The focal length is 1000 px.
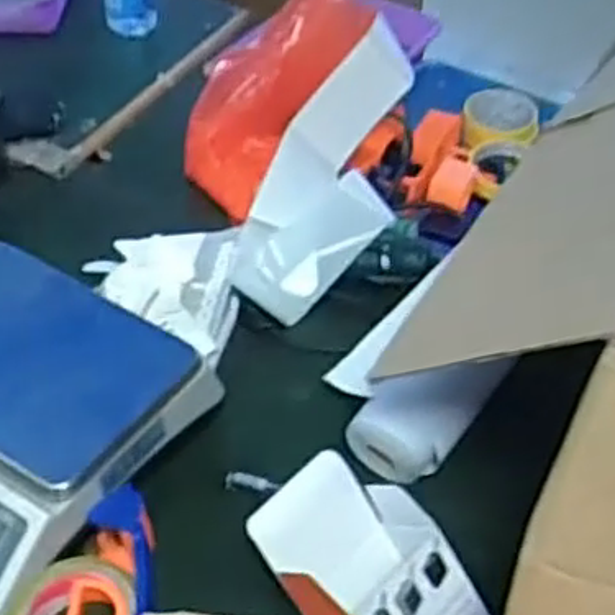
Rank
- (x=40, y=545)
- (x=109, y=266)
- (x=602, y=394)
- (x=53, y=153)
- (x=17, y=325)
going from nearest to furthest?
(x=602, y=394) → (x=40, y=545) → (x=17, y=325) → (x=109, y=266) → (x=53, y=153)

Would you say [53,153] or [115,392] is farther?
[53,153]

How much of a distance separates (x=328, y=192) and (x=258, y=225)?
83mm

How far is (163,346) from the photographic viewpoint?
84.9 cm

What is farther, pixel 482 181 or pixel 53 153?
pixel 53 153

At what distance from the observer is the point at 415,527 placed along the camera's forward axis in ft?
2.36

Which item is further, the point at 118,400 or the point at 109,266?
the point at 109,266

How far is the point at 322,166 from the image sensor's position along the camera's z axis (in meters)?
1.07

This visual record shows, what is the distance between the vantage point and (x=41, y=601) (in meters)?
0.78

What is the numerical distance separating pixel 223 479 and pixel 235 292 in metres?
0.21

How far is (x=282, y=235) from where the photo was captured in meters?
1.02

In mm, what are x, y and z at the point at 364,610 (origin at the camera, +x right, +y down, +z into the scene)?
(39, 208, 673)

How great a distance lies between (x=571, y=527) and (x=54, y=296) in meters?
0.50

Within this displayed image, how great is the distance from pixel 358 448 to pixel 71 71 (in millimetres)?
840

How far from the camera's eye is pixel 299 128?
1.11m

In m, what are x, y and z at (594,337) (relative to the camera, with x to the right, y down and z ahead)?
(0.177, 0.018, 0.619)

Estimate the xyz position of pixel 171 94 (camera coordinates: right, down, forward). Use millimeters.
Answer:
(-175, -272, 1316)

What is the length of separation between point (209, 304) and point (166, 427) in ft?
0.63

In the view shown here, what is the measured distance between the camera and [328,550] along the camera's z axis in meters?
0.72

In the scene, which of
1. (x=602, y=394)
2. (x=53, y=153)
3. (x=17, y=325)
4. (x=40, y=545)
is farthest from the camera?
(x=53, y=153)

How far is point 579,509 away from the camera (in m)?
0.61

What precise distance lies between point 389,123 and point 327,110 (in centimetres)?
7.3

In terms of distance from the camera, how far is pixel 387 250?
102.4 centimetres
